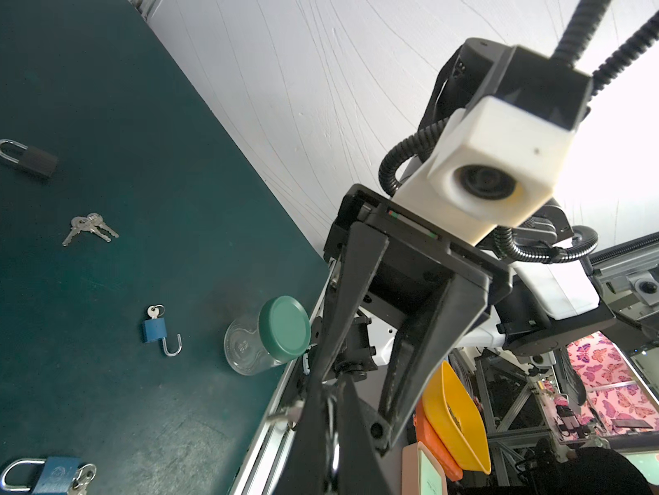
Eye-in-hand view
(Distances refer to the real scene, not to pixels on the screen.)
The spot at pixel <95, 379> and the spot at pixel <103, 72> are 448 millimetres apart.
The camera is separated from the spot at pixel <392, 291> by 172 millimetres.
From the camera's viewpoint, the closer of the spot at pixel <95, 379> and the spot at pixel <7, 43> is the spot at pixel <95, 379>.
